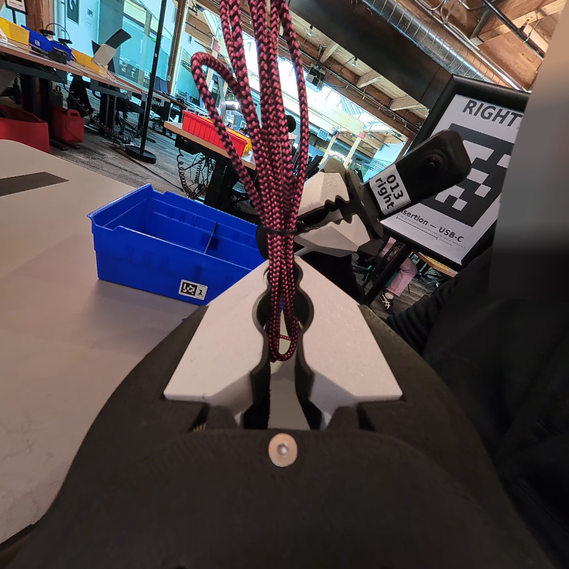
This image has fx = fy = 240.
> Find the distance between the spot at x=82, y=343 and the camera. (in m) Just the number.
0.272
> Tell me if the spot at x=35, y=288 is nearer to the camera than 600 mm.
yep
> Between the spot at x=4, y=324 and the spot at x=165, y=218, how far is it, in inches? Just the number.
12.0
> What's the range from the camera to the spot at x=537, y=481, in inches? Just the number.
7.9
